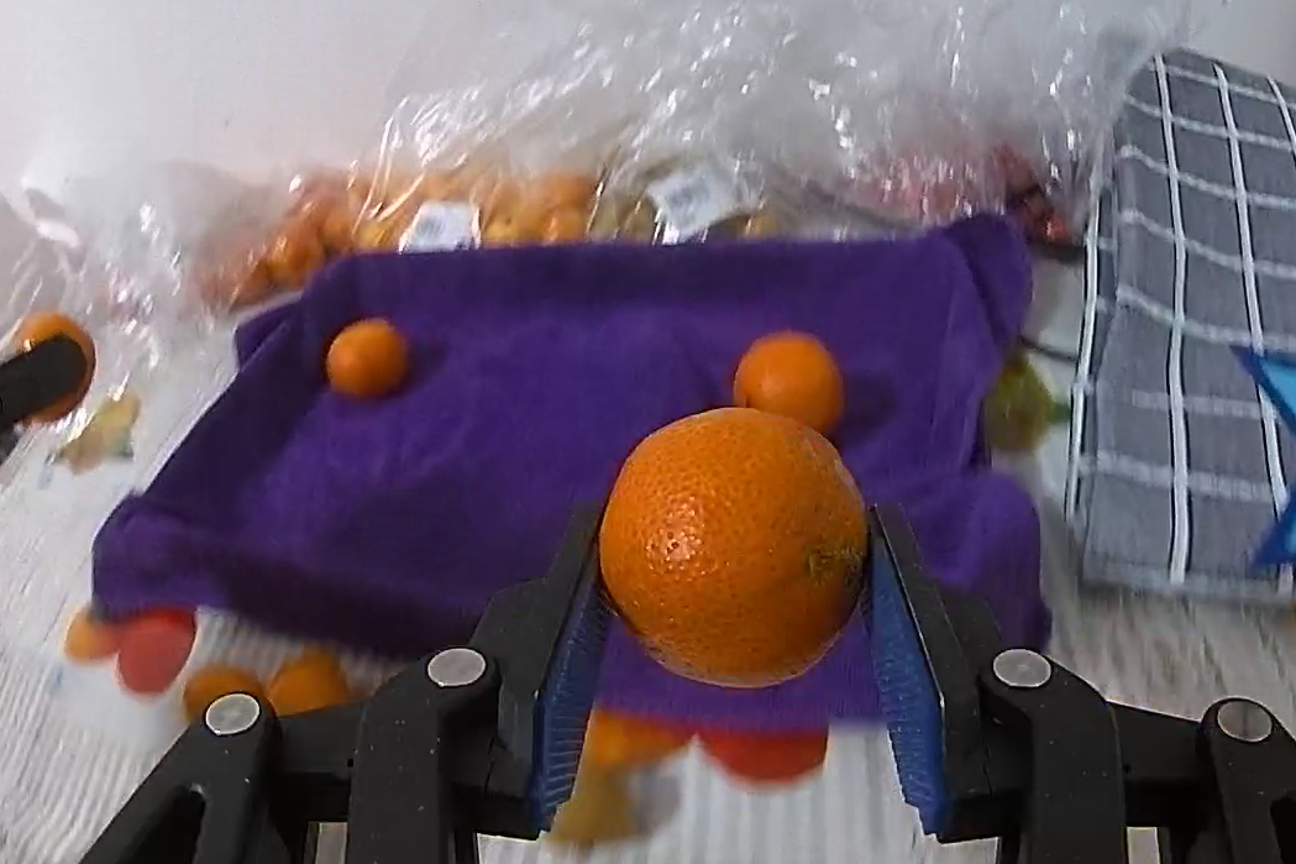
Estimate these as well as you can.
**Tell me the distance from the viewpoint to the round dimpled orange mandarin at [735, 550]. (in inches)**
3.7

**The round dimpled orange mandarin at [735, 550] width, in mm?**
37

